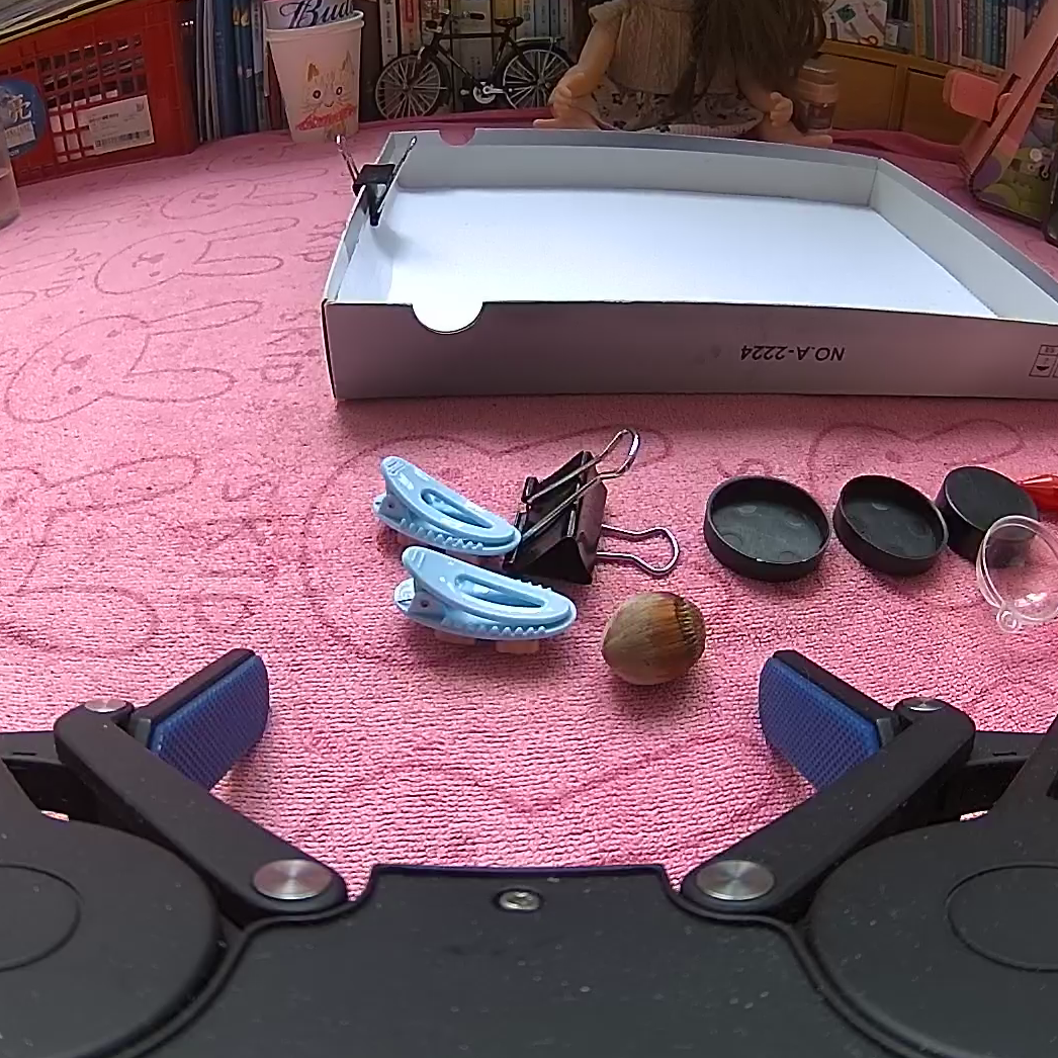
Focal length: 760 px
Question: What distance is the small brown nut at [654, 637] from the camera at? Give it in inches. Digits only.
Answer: 5.9

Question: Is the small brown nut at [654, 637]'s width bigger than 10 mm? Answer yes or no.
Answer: Yes.

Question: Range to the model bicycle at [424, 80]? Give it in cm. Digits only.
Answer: 55.9

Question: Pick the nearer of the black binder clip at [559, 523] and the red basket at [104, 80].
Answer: black binder clip

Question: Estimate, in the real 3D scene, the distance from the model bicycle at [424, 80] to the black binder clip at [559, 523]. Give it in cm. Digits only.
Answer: 52.0

